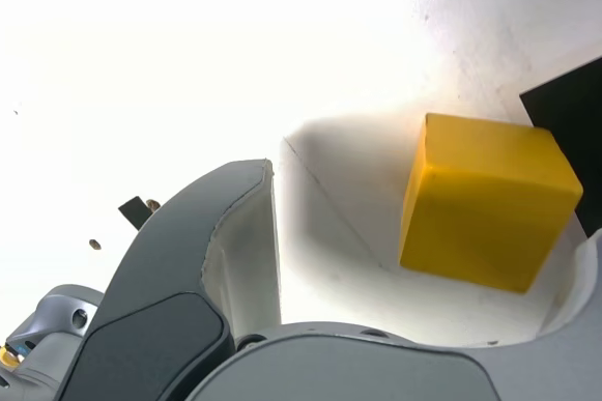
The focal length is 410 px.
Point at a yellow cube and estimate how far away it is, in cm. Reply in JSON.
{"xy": [485, 203], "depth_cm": 11.3}
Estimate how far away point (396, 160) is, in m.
0.159
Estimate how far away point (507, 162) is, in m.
0.115
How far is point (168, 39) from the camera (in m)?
0.163
